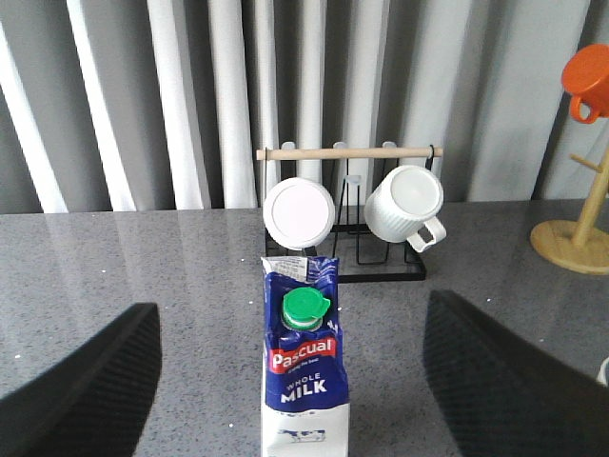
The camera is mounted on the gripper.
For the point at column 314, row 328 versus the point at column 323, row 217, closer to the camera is the point at column 314, row 328.
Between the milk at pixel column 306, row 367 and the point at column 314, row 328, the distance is 3.2 cm.
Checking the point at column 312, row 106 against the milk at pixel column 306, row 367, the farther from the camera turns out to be the point at column 312, row 106.
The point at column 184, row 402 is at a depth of 48.9 cm.
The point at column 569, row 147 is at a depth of 79.9 cm.
